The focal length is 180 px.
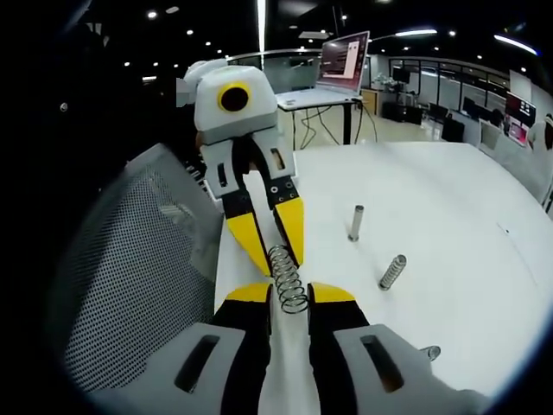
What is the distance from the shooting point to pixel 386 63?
335.2 cm

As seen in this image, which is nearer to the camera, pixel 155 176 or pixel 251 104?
pixel 251 104

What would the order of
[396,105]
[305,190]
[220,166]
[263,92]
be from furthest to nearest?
1. [396,105]
2. [305,190]
3. [220,166]
4. [263,92]

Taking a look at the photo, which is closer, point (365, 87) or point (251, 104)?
point (251, 104)

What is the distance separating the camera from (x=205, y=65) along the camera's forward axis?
12.6cm

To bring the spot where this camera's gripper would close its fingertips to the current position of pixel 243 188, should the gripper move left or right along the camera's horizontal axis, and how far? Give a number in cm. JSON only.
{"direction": "left", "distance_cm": 3.7}

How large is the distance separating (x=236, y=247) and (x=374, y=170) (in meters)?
0.354

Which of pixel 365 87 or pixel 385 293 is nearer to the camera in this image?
pixel 385 293

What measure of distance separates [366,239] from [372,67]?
5.703 m

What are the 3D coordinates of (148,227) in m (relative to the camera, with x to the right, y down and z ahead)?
(-0.166, 0.029, 0.180)

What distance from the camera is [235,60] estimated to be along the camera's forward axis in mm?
3942

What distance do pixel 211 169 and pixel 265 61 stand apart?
5.392 meters

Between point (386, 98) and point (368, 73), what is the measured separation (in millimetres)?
1037

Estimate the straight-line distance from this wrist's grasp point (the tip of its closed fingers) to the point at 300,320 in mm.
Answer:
81

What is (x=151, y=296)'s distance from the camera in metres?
0.143

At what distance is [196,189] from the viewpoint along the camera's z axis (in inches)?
11.50

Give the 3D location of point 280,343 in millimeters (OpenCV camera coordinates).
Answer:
(-3, 145, 151)

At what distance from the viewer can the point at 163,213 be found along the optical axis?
21.0 cm

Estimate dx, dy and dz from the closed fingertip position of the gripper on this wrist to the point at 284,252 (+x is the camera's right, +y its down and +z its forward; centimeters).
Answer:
(-0.3, -2.8, 0.1)

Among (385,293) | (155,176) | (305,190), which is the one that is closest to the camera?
(385,293)

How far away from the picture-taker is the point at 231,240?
27.8 cm

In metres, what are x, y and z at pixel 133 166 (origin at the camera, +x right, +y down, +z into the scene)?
(-0.200, -0.051, 0.181)

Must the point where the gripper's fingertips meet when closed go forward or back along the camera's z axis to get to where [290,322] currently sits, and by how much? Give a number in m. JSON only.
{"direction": "forward", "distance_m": 0.044}

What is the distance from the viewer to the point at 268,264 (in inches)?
4.80

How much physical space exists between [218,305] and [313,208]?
0.714 feet

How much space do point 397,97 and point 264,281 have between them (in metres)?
5.153

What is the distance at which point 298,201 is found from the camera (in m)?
0.138
